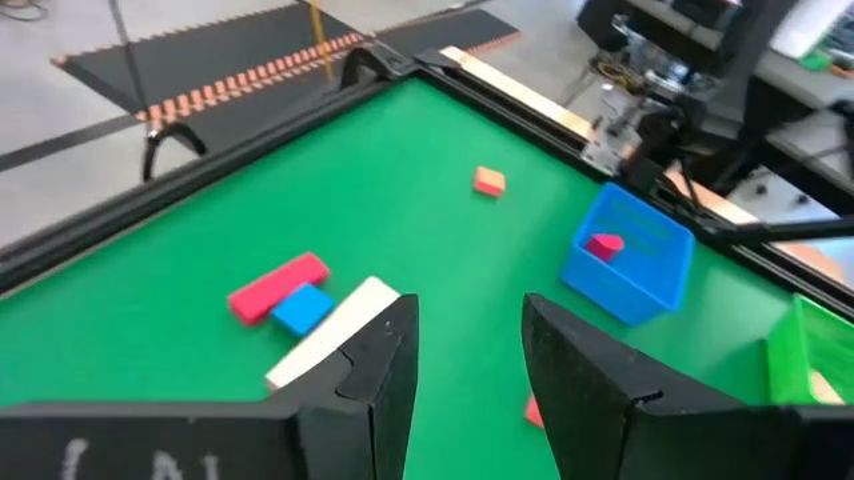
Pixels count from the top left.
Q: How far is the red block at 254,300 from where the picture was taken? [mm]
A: 316mm from the camera.
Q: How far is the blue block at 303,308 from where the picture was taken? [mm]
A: 317mm from the camera.
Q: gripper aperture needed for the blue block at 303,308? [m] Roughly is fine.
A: My estimate is 0.04m.
